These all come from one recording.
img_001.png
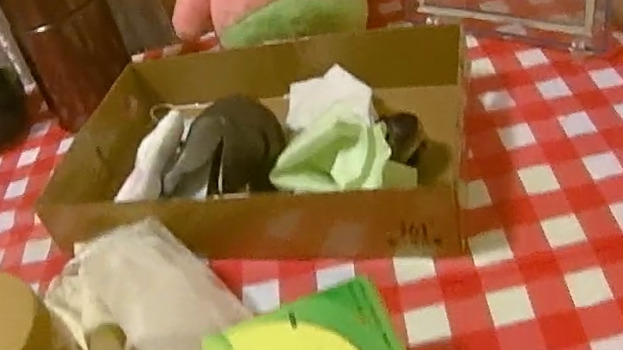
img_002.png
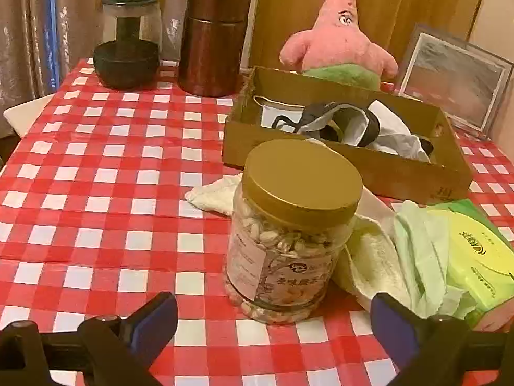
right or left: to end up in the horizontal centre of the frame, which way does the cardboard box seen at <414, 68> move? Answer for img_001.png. Left
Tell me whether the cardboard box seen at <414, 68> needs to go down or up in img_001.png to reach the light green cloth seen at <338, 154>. Down
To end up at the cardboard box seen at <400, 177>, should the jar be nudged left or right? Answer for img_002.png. Right
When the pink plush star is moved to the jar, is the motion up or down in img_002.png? Down
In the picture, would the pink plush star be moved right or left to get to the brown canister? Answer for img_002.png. Left
